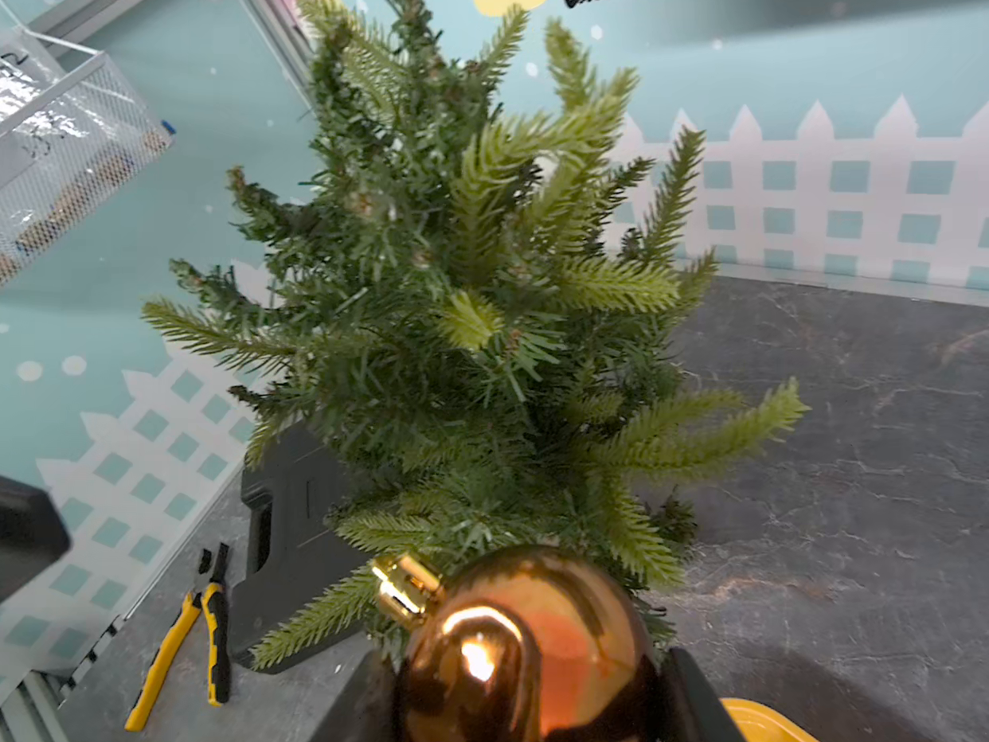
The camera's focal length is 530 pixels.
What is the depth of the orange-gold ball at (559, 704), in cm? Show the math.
True size ≈ 3.7 cm
Opposite edges: (400, 704), (652, 704)
Size in pixels = 652 − 400 = 252 px
Distance = focal length × true size ÷ size in pixels = 530 × 3.7 ÷ 252 = 7.8 cm
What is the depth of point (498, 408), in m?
0.271
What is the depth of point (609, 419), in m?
0.288
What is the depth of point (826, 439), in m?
0.452
